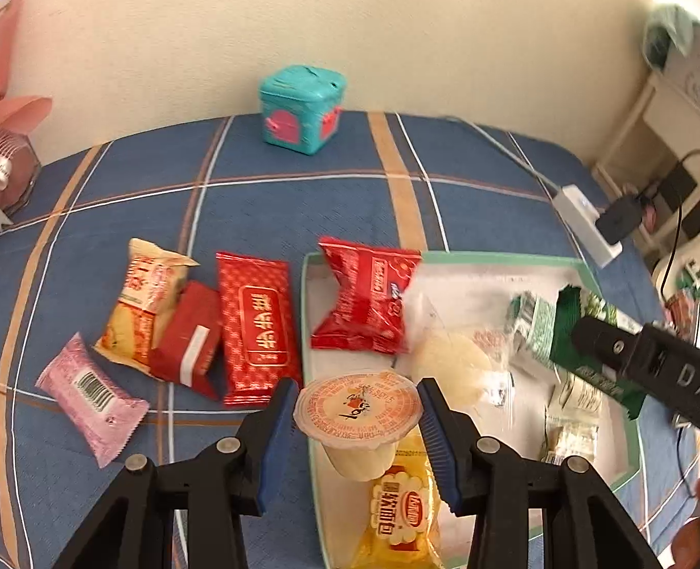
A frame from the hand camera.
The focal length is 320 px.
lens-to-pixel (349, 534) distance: 0.160 m
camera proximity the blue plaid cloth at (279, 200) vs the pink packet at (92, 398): the pink packet
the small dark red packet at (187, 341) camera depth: 0.193 m
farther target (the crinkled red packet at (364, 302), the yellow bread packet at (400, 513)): the crinkled red packet
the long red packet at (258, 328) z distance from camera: 0.209 m
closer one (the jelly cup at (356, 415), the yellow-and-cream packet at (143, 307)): the jelly cup
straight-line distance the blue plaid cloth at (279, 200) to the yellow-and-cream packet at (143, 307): 0.163 m
